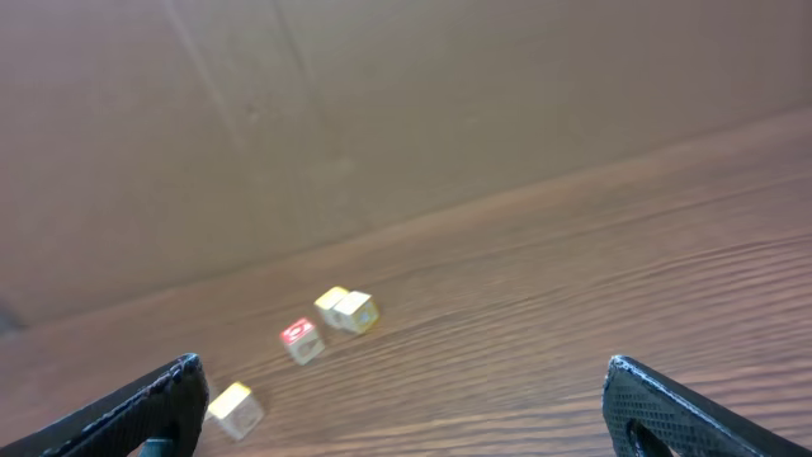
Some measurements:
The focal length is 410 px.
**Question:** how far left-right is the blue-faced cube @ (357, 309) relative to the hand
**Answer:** Close to 4.8 cm left.

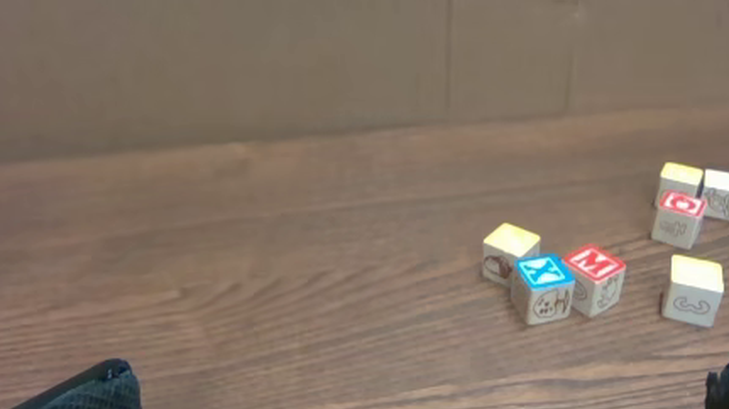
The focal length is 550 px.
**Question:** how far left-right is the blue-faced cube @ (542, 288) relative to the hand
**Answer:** Close to 7.6 cm right.

